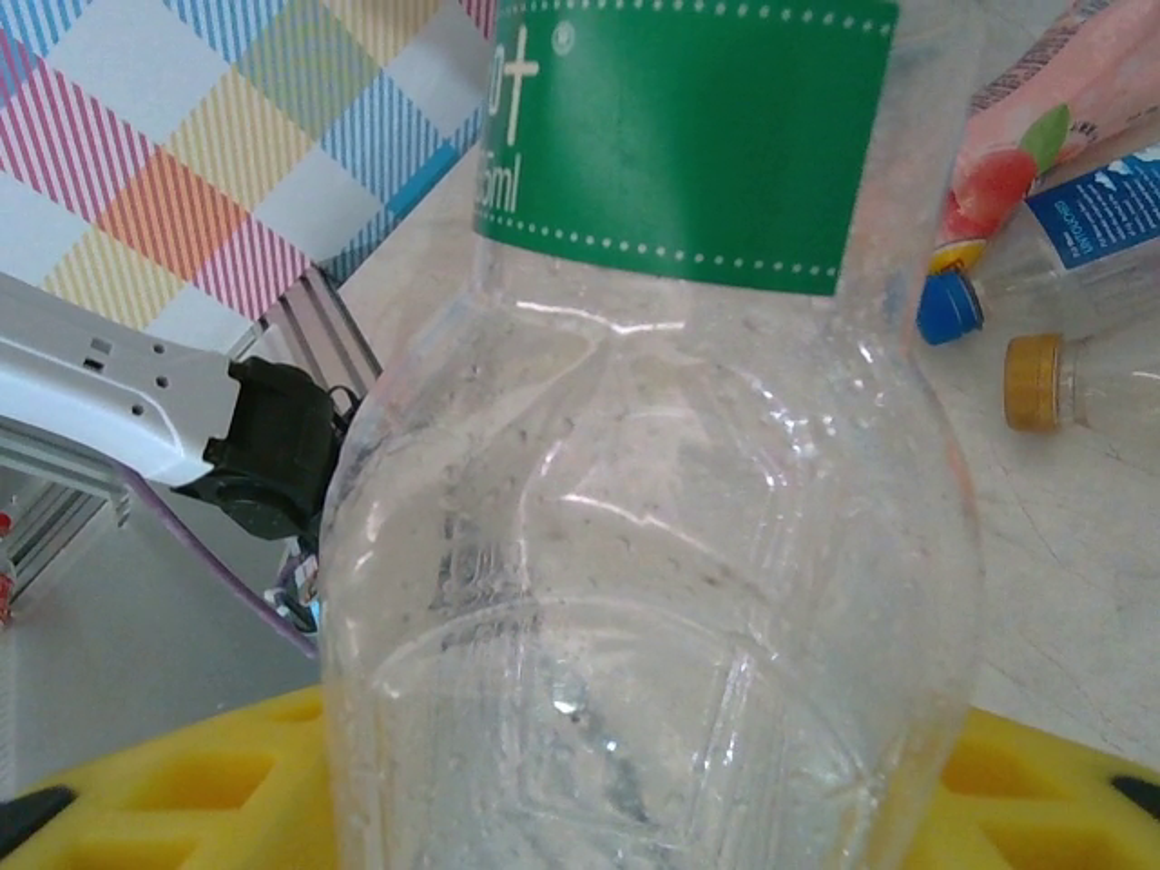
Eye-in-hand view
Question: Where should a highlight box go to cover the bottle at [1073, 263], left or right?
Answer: right

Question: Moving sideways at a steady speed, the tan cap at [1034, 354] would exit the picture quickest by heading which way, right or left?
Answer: right

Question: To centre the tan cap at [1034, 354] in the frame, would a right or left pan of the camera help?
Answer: right

